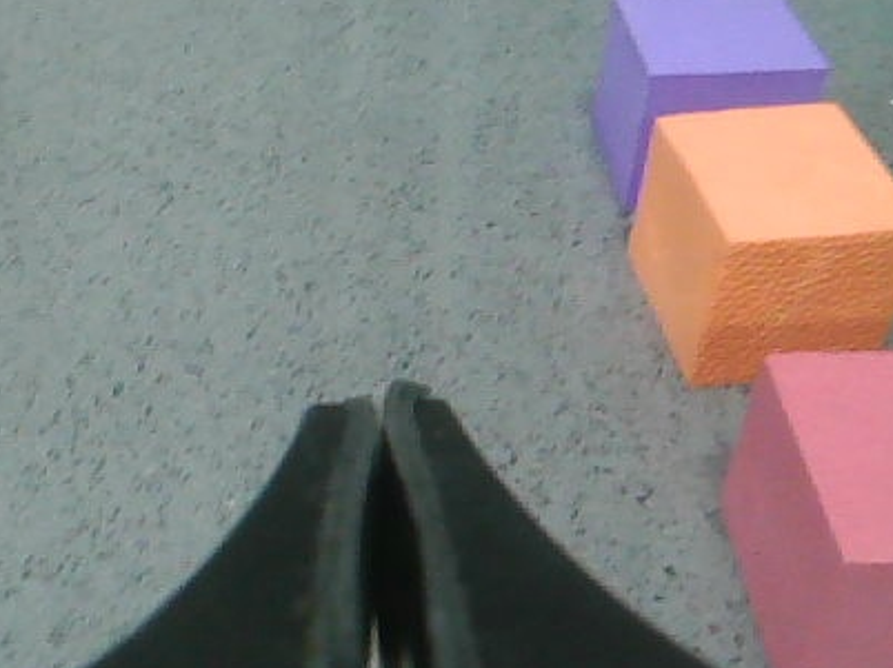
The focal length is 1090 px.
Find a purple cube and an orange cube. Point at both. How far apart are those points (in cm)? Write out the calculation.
Purple cube: at (687, 47), depth ~ 38.0 cm
Orange cube: at (776, 238), depth ~ 30.3 cm
Offset in the image plane ~ 6.5 cm
Depth offset = 38.0 - 30.3 = 7.7 cm
Straight-line distance = sqrt(offset in the image plane**2 + depth offset**2) = sqrt(6.5**2 + 7.7**2) = 10.1 cm
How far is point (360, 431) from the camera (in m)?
0.110
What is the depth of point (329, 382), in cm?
34.1
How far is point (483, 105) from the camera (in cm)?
46.1
